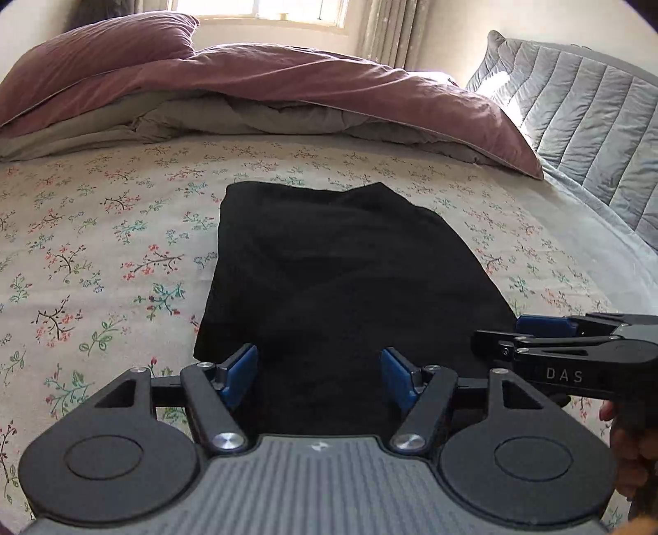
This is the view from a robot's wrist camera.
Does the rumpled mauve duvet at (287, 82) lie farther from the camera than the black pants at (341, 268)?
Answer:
Yes
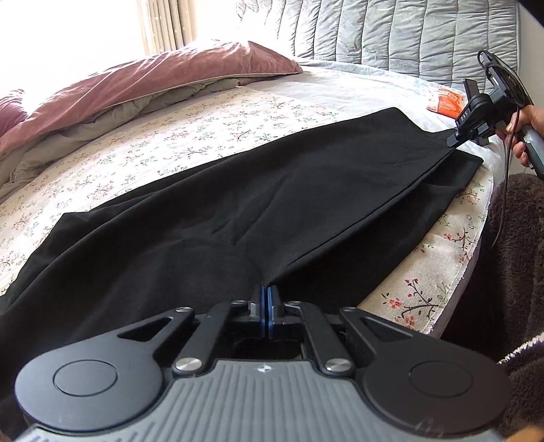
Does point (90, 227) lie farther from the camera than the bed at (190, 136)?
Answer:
No
